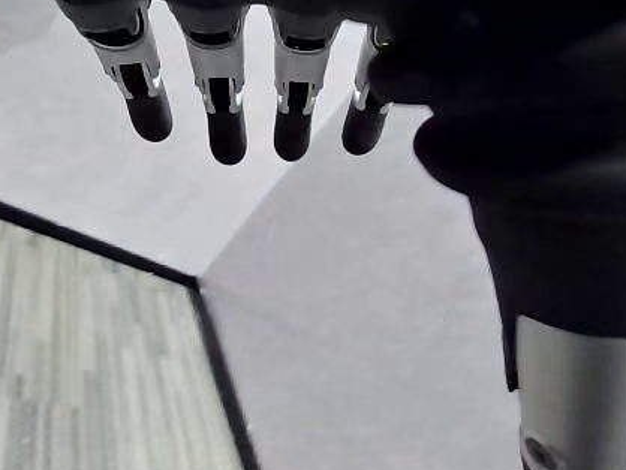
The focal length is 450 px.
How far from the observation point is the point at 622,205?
0.053m

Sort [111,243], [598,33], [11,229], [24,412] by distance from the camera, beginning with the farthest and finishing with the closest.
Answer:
[111,243] > [11,229] > [24,412] > [598,33]

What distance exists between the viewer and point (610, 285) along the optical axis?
63 mm

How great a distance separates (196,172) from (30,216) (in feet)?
1.278

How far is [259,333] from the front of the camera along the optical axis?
111.8cm

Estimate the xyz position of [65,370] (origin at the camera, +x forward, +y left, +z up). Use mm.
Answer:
(740, 400, -217)

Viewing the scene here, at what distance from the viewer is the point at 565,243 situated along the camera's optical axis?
0.206 feet

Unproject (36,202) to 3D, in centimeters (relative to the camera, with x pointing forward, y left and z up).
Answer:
(107.9, 66.1, 7.8)

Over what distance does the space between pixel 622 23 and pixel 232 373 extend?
0.982 m

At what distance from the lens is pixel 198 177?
3.939ft

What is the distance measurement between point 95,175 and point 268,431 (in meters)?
0.718

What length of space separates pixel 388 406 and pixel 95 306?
0.603 metres

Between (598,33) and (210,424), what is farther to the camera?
(210,424)

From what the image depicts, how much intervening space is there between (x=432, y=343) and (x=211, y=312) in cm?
50.3

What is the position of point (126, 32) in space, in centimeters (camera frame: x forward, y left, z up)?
(13.0, 5.5, 5.9)

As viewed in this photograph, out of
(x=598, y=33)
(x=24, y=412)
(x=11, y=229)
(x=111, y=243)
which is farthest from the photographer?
(x=111, y=243)

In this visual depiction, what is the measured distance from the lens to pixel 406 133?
1136mm

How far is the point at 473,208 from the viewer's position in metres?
0.073

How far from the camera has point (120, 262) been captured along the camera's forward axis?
3.500 ft

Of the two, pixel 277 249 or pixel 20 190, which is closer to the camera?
pixel 20 190

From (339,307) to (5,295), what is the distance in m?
0.683

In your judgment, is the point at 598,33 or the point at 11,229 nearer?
the point at 598,33

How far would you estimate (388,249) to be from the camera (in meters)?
1.053
